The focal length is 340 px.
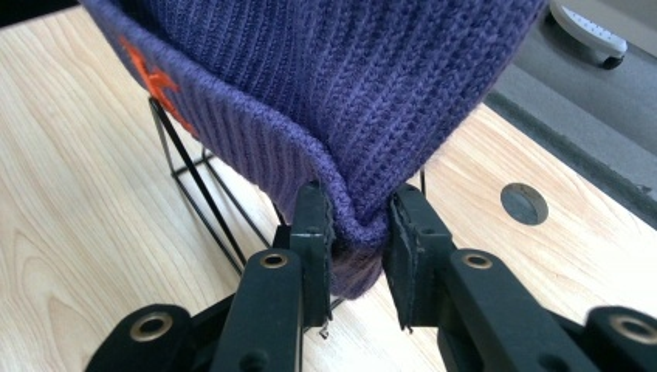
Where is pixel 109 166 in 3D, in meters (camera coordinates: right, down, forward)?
(-0.210, -0.018, 0.322)

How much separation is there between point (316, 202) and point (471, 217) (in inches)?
11.45

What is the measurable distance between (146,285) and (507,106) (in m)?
1.328

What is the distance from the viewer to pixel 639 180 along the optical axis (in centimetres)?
111.4

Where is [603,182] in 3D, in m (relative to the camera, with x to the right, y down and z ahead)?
(0.908, -0.011, 1.101)

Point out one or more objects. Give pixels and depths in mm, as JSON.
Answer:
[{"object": "folded brim", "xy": [358, 233], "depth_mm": 81}, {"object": "beanie", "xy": [341, 86], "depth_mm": 77}]

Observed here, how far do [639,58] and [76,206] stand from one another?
204.2 centimetres

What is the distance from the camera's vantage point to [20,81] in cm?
36.5

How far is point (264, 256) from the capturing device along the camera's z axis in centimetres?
6.3

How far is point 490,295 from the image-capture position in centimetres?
5.2

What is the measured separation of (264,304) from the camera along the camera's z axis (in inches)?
2.09

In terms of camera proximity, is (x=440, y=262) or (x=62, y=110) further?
(x=62, y=110)

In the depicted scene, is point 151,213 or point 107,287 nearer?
point 107,287

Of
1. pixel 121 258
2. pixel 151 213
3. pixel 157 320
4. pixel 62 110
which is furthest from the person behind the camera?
pixel 62 110

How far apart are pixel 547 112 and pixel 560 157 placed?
0.205 metres

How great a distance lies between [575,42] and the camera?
1483mm

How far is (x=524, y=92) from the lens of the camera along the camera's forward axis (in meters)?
1.291

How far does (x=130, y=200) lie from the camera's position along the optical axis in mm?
306
